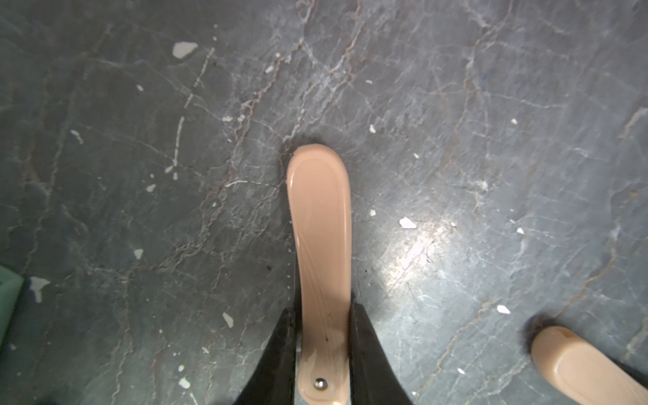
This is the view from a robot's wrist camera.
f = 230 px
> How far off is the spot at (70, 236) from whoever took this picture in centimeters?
8.8 cm
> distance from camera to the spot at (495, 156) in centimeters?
8.5 cm
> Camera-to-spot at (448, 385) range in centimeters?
10.0 cm
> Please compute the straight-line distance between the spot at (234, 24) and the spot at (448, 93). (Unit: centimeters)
7.8 cm
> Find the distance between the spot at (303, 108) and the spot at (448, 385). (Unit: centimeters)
12.6 cm
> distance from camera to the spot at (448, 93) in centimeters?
8.2 cm
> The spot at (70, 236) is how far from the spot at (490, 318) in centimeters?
17.2 cm
